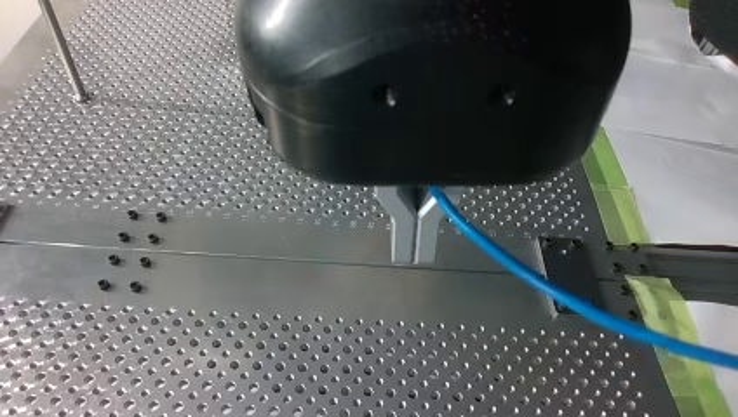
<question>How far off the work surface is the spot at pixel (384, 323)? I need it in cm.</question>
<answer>0.0 centimeters</answer>
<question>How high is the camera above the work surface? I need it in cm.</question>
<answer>45.2 centimeters</answer>
